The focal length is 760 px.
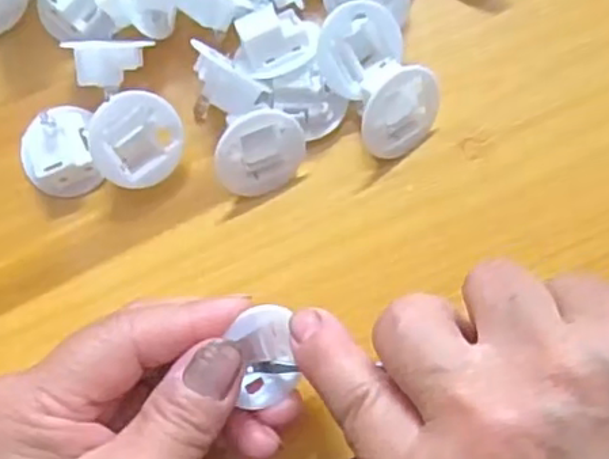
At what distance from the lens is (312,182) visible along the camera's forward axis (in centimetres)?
28.2

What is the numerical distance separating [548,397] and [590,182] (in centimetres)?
13.7

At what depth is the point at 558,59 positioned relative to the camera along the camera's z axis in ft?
0.967

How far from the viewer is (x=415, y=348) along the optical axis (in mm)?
191

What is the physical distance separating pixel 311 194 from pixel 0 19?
0.133 metres

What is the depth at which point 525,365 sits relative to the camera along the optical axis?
0.177m

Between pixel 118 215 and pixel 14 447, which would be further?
pixel 118 215

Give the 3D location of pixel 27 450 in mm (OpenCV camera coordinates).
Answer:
(-73, 58, 193)

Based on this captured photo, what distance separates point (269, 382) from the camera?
9.36 inches

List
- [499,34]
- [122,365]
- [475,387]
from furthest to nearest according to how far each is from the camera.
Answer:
[499,34] > [122,365] > [475,387]

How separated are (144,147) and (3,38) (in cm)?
7.2

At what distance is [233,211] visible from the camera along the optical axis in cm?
27.9

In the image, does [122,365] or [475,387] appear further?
[122,365]

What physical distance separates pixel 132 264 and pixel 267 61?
0.087m

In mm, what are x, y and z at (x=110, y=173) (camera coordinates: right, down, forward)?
(-68, -19, 265)

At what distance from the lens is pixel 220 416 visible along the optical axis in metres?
0.215

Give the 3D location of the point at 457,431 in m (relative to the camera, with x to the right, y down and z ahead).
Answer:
(0.035, 0.046, 0.172)

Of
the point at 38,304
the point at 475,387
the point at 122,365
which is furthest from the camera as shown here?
the point at 38,304

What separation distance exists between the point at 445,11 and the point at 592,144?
74mm

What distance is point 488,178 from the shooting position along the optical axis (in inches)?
11.12

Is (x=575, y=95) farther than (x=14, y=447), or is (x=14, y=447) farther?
(x=575, y=95)

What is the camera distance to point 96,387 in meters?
0.207

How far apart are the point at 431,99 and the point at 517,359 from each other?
0.125m
